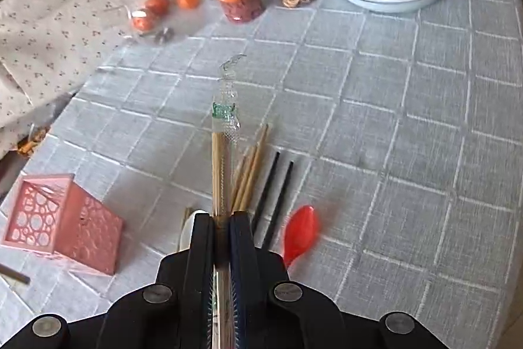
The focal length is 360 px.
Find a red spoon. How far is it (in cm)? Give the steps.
Position in the image: (300, 236)
Opposite edges: (294, 260), (308, 205)
Size in the image = sqrt((308 - 294)**2 + (260 - 205)**2) = 57 px
True size ~ 4.9 cm
Distance from the camera = focal length * true size / size in the image = 360 * 4.9 / 57 = 30.9 cm
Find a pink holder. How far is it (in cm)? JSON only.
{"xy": [67, 225], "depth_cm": 28.7}
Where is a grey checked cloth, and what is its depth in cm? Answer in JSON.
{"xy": [407, 122], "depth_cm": 32.2}
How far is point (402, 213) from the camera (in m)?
0.278
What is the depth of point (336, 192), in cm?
31.2
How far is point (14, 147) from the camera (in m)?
0.754
